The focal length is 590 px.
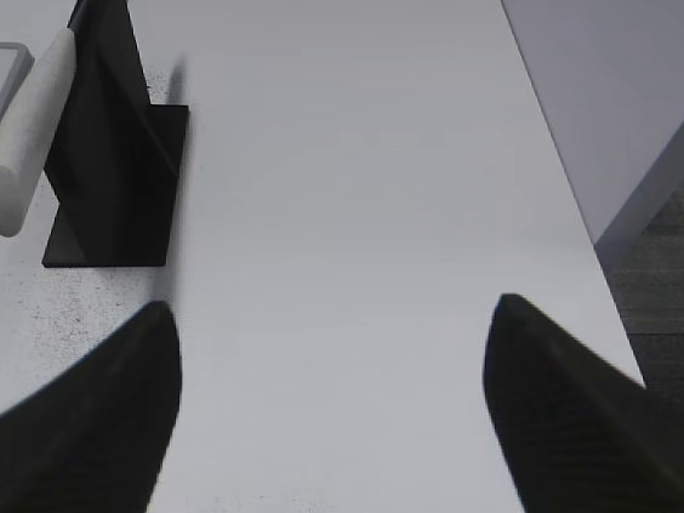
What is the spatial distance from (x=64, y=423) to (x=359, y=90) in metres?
0.47

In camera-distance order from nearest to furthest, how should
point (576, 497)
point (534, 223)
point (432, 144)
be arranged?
1. point (576, 497)
2. point (534, 223)
3. point (432, 144)

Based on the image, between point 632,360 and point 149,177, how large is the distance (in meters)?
0.35

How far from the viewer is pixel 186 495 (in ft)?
1.07

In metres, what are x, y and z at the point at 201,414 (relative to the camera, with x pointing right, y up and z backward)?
(-0.081, -0.091, -0.351)

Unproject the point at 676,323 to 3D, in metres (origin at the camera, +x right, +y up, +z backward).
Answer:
(0.643, -0.127, -1.163)

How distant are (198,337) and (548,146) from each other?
320mm

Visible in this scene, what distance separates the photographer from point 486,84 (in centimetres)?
53.1

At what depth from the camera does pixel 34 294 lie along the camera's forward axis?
1.267ft

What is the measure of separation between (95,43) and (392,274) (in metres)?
0.24

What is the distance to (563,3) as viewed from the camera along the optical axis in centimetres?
48.0

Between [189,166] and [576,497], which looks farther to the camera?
[189,166]

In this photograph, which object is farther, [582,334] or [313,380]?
[582,334]

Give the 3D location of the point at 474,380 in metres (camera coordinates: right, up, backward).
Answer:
(0.082, -0.076, -0.374)

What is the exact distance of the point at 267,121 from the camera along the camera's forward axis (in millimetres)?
487

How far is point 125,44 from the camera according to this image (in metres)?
0.40

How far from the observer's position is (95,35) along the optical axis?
0.35m

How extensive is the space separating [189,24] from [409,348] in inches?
14.65

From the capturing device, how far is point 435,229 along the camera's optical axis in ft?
1.43

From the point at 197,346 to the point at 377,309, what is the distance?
11.7 cm

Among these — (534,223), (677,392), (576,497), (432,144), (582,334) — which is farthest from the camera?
(677,392)

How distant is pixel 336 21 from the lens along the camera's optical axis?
1.864 ft

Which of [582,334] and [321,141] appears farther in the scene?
[321,141]
